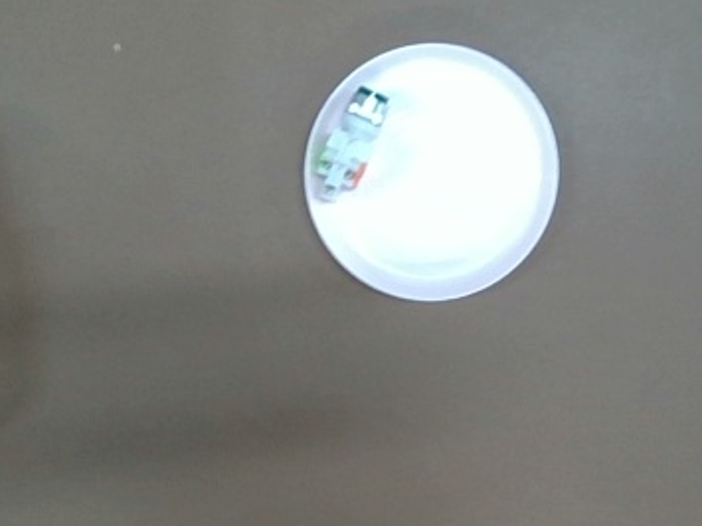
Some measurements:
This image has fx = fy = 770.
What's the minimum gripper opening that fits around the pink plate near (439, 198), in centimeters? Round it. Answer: 19
